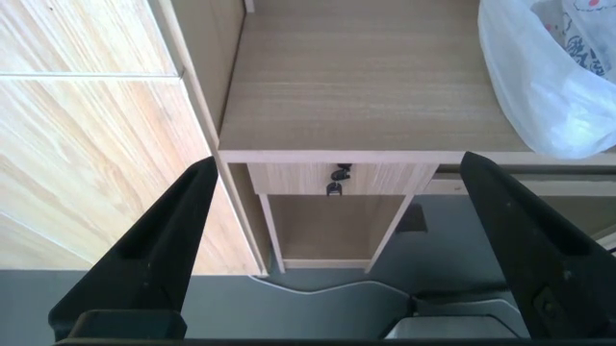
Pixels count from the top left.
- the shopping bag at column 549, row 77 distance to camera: 14.5 in
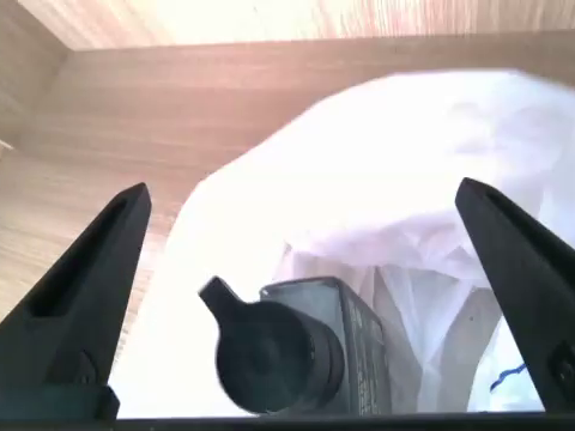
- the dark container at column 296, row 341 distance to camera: 4.0 in
